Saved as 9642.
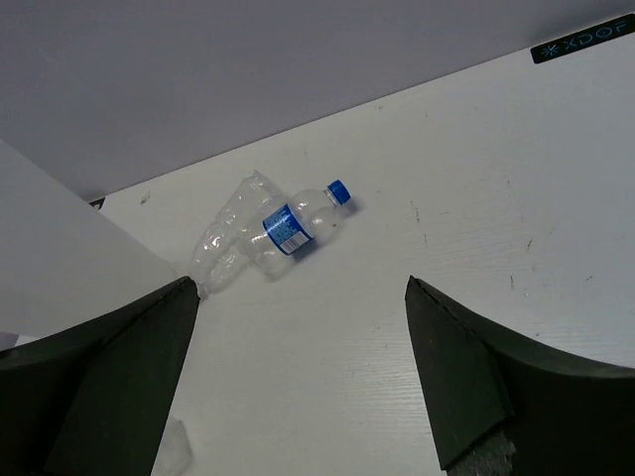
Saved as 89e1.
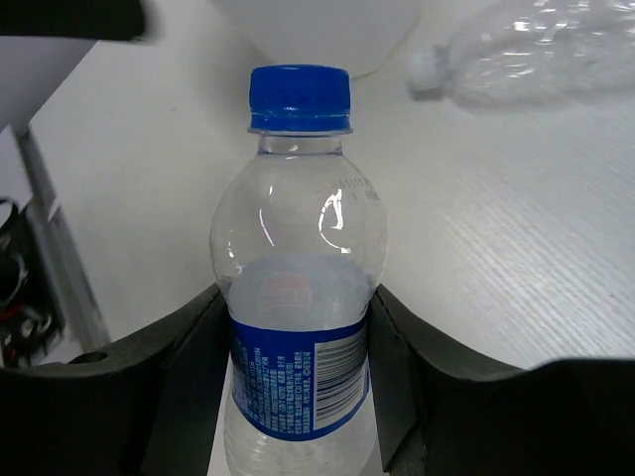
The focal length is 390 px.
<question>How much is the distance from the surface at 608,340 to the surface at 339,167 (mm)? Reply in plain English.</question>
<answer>I get 227 mm.</answer>
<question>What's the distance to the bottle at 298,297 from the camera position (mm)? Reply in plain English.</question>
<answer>The depth is 111 mm.</answer>
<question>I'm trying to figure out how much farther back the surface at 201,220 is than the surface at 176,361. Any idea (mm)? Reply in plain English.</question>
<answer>The surface at 201,220 is farther by 327 mm.</answer>
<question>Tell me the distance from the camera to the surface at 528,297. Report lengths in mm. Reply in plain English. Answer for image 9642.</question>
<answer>The depth is 365 mm.</answer>
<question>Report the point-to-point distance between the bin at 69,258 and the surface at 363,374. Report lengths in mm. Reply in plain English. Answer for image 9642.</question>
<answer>369 mm</answer>
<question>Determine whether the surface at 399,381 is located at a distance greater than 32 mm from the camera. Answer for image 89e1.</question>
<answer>yes</answer>
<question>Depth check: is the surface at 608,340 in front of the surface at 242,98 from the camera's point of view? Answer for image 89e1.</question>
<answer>yes</answer>
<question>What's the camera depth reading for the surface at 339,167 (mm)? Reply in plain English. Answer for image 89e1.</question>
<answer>About 115 mm from the camera.</answer>
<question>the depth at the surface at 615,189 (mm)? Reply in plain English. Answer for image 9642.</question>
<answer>Maybe 372 mm.</answer>
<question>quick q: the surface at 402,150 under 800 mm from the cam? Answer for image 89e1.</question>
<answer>yes</answer>
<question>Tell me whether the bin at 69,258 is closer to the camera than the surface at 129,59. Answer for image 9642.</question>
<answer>yes</answer>
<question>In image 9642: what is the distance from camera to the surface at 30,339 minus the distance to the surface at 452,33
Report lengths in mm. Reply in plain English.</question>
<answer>255 mm farther.</answer>
